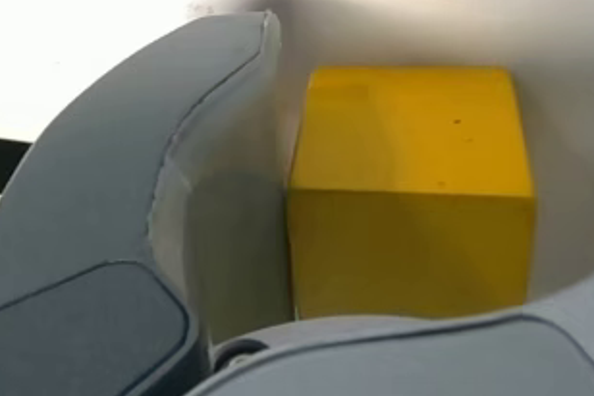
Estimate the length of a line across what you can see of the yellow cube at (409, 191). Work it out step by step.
Real size ~ 3.8 cm
Edge pixels: (290, 191), (533, 191)
Size in pixels = 533 - 290 = 243 px
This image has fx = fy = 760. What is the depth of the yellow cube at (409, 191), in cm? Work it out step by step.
Distance from the camera = focal length * real size / size in pixels = 760 * 3.8 / 243 = 11.9 cm
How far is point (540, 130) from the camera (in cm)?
15.5
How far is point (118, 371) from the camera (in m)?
0.065
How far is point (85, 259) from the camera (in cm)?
7.6
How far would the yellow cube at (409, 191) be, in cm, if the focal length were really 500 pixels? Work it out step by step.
Distance from the camera = focal length * real size / size in pixels = 500 * 3.8 / 243 = 7.8 cm
